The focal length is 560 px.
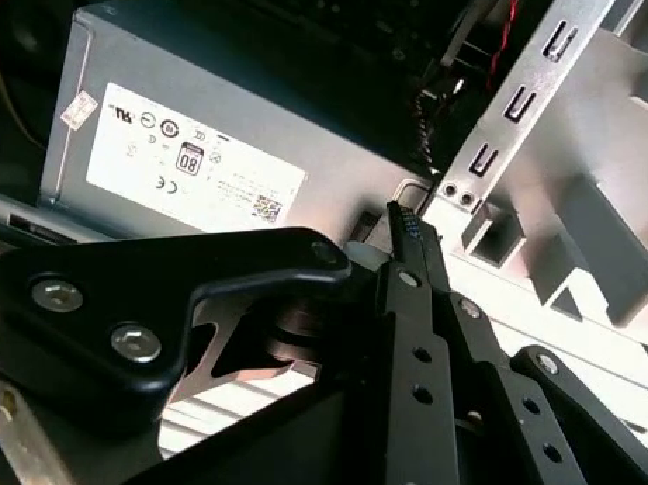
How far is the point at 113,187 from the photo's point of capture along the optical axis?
0.227 m

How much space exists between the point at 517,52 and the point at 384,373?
132 mm

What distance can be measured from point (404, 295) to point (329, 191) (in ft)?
0.353

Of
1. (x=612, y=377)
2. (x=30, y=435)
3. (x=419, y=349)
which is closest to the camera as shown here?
(x=30, y=435)

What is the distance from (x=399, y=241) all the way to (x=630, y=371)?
39.2 cm

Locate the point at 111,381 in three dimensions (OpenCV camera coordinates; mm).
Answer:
(-27, 18, 72)

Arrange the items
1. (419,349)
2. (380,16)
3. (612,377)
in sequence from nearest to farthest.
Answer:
(419,349)
(380,16)
(612,377)

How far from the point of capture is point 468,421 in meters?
0.097

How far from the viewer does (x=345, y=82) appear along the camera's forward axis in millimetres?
281

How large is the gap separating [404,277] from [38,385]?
7.6cm

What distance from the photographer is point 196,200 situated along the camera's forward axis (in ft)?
0.743

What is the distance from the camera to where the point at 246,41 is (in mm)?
260

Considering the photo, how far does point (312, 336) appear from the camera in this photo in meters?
0.118

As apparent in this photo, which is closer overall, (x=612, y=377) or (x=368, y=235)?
(x=368, y=235)

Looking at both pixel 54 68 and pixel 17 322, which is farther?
pixel 54 68

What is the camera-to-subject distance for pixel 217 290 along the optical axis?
0.097 m

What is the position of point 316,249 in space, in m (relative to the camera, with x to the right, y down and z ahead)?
(-0.001, 0.002, 0.121)

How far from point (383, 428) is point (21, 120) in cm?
29.0

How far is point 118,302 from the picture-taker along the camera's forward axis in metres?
0.084

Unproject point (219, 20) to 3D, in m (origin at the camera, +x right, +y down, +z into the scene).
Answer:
(-0.048, -0.104, 0.271)

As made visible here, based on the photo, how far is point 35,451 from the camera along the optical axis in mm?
74

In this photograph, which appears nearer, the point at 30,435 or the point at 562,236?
the point at 30,435

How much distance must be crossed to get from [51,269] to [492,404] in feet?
0.242
